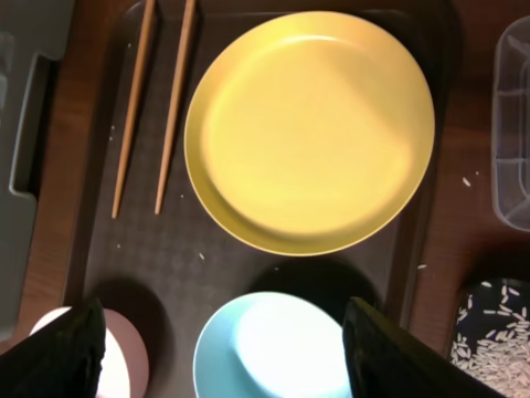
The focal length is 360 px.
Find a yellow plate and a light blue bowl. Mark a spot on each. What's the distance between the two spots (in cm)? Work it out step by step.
Yellow plate: pixel (309, 133), depth: about 28.1 cm
Light blue bowl: pixel (261, 353), depth: about 28.4 cm
Offset across the image: about 17.8 cm
Depth offset = 28.4 - 28.1 = 0.3 cm
Straight-line distance = sqrt(offset across the image^2 + depth offset^2) = sqrt(17.8^2 + 0.3^2) = 17.8 cm
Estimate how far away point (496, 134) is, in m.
0.236
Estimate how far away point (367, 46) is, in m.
0.264
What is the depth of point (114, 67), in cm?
35.7
